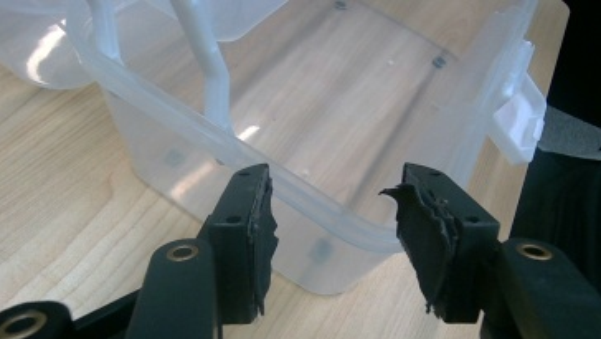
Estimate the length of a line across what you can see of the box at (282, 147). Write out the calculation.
True size: about 24.8 cm
Endpoints: (127, 147), (534, 147)
Apparent size = 534 - 127 = 407 px
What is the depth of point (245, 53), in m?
0.31
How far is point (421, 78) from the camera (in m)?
0.35
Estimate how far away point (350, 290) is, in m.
0.23
